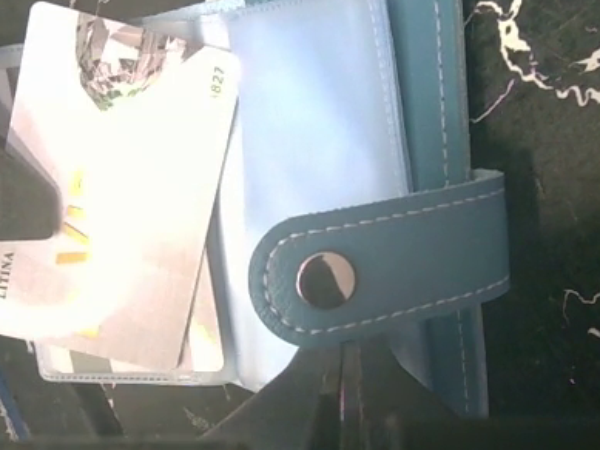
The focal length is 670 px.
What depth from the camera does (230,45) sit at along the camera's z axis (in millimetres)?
157

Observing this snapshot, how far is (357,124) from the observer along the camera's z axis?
0.135 metres

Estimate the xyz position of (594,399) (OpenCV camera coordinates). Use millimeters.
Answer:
(56, 33, 121)

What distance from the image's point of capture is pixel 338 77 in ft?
0.445

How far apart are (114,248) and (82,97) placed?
0.039 meters

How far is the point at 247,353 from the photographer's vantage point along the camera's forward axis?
17.7 centimetres

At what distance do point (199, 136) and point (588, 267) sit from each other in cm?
9.5

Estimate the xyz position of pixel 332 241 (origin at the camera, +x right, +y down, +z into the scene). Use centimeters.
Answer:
(0.5, 0.3, 10.6)

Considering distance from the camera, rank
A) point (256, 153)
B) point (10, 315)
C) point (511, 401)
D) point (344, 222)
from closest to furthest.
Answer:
point (344, 222), point (511, 401), point (256, 153), point (10, 315)

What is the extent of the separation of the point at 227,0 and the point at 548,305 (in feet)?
0.320

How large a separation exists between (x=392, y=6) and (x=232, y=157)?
0.058m

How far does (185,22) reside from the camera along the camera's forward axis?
6.52 inches

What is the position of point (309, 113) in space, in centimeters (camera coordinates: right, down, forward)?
(0.2, -2.4, 14.4)

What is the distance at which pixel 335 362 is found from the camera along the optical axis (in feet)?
0.353

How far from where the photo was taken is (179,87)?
0.165 m

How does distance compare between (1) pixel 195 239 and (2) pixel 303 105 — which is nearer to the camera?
(2) pixel 303 105

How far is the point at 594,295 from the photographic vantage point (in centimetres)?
11.7

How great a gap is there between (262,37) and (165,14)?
0.112ft

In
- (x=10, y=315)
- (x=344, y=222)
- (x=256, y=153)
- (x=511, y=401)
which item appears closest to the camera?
(x=344, y=222)

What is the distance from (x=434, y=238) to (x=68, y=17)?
11.2cm

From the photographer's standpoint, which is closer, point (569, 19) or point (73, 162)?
point (569, 19)

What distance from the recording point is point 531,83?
0.118 metres

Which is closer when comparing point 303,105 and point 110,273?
point 303,105
